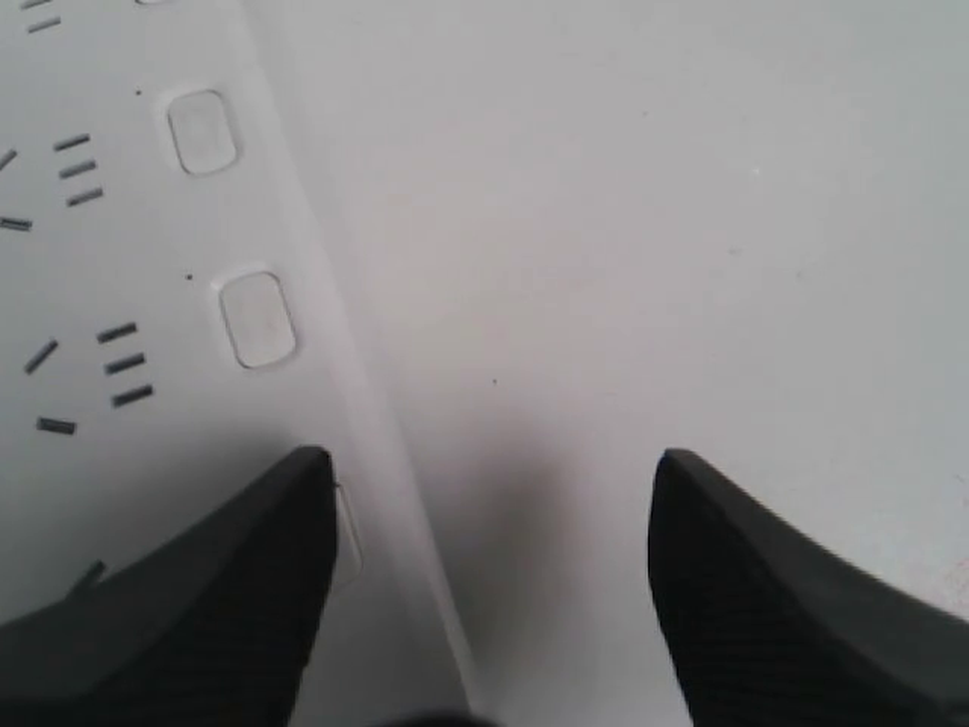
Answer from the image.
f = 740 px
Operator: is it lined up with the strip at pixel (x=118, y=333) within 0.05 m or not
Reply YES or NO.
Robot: NO
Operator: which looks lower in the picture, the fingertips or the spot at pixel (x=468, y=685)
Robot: The spot at pixel (x=468, y=685) is lower in the picture.
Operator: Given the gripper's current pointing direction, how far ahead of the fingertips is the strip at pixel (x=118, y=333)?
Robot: That'd be 0.030 m.
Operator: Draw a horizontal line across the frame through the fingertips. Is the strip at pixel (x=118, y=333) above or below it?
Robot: The strip at pixel (x=118, y=333) appears above the fingertips in the frame.
